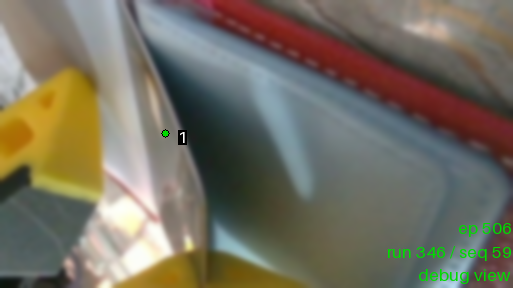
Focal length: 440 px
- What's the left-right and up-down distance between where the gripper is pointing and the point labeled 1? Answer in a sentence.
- You point straight at the point labeled 1 after moving 0.008 m left and 0.029 m up.
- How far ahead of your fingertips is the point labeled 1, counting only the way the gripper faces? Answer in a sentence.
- The gripper's remaining advance to be level with the point labeled 1 is 0.010 m.
